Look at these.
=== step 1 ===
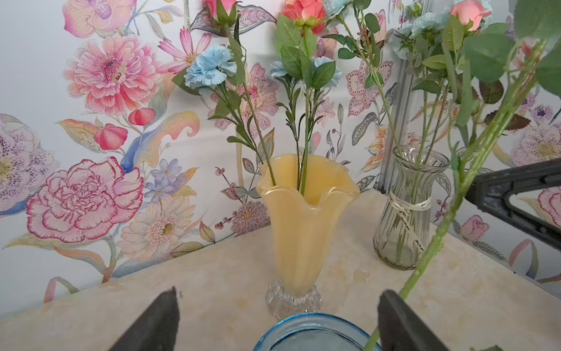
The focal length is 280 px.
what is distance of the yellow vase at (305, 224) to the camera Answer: roughly 36.8 cm
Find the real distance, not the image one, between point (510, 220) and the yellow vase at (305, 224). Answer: roughly 23.2 cm
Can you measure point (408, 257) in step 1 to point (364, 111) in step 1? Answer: roughly 35.6 cm
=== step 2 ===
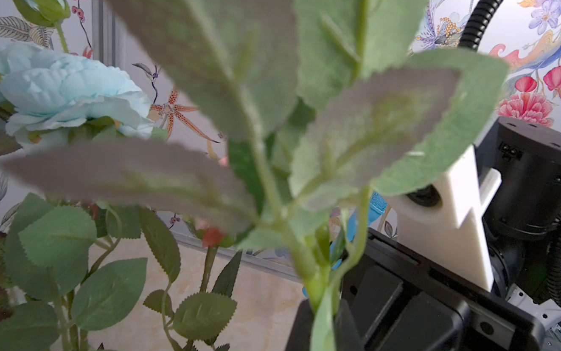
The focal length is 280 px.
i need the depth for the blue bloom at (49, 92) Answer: roughly 16.9 cm
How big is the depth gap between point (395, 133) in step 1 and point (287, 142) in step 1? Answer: roughly 17.8 cm
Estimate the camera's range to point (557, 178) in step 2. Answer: roughly 13.6 cm
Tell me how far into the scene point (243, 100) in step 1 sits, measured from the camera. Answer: roughly 53.5 cm
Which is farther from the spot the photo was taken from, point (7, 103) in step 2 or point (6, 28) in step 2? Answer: point (6, 28) in step 2
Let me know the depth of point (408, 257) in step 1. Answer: roughly 56.4 cm
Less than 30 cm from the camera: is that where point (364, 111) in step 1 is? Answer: no
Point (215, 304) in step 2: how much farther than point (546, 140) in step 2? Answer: roughly 5.1 cm
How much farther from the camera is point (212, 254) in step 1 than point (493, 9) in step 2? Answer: 47.1 cm
